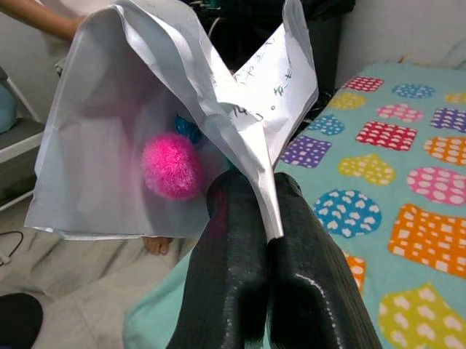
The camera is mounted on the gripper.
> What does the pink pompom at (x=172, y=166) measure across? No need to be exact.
about 0.02 meters
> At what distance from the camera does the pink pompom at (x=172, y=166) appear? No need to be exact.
about 0.10 meters
